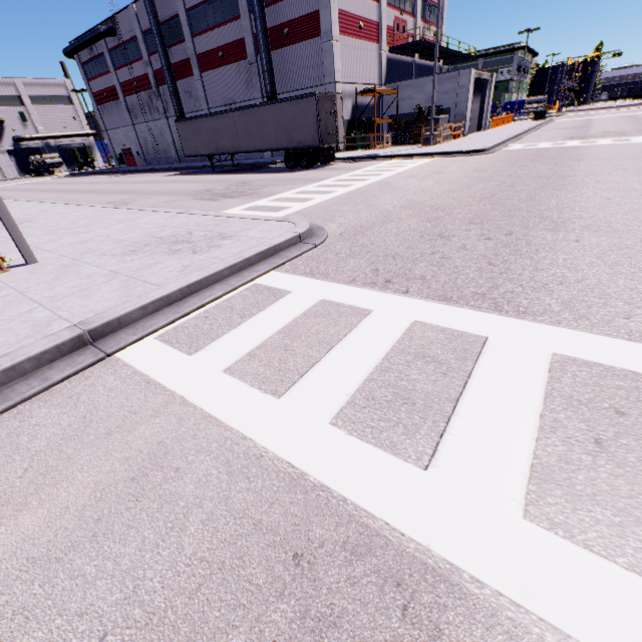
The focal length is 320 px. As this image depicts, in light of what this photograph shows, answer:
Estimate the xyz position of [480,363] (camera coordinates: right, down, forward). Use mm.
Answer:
(1567, 418, 3145)

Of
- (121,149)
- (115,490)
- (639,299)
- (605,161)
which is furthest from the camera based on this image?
(121,149)

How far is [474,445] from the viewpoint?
7.80 feet

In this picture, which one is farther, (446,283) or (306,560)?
(446,283)

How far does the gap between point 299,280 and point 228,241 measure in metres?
2.48

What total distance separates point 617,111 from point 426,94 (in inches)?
1551

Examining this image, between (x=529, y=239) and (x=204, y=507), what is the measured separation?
658cm

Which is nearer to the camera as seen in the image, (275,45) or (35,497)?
(35,497)

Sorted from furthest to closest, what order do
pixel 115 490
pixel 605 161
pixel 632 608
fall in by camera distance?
pixel 605 161
pixel 115 490
pixel 632 608

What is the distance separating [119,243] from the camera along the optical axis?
25.4 feet

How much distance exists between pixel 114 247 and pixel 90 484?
657 cm

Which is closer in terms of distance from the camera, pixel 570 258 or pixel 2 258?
pixel 570 258

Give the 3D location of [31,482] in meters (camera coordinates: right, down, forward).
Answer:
(-2.25, 1.25, 2.50)

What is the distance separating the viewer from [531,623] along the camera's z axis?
1.53m

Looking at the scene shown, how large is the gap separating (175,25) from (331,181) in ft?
104

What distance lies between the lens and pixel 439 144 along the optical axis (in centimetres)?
2378

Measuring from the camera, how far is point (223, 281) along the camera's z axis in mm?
5480

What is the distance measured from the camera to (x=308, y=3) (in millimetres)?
23719

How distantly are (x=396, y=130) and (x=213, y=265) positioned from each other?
104 feet

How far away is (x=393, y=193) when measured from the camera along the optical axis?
36.2 ft

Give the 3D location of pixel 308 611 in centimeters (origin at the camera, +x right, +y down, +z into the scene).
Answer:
(-6, 150, 166)

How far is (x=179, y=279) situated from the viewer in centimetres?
516

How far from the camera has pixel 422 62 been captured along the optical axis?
120 feet
